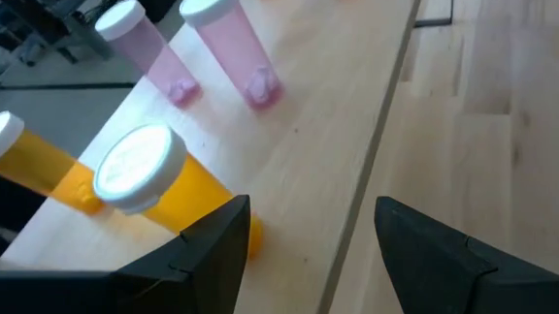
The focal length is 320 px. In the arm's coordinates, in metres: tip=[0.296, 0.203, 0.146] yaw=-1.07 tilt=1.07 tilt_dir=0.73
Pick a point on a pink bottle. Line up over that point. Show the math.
Pink bottle: at (125, 27)
Where the gripper would land: (330, 227)
Offset right in the picture ≈ -0.086 m
Offset up in the picture ≈ 0.103 m
Picture right, in the arm's axes = (cos(yaw), sin(yaw)) = (cos(-1.07), sin(-1.07)) = (0.480, -0.877)
Picture up, in the arm's axes = (-sin(yaw), cos(yaw)) = (0.877, 0.480)
Move = offset right × picture right + offset up × picture up = -0.086 × (0.480, -0.877) + 0.103 × (0.877, 0.480) = (0.049, 0.125) m
Goal = tip + move = (0.296, 0.203) + (0.049, 0.125) = (0.345, 0.328) m
Distance to move = √(0.049² + 0.125²) = 0.134 m
Already lined up (within 0.02 m)? 0.134 ≥ 0.02, so no
